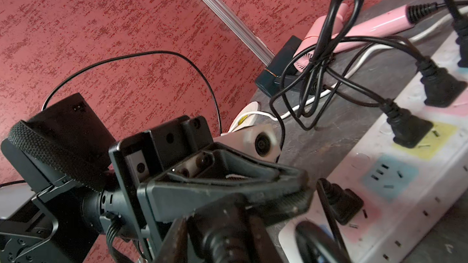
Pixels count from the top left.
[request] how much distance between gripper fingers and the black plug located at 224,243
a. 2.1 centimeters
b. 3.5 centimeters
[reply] a
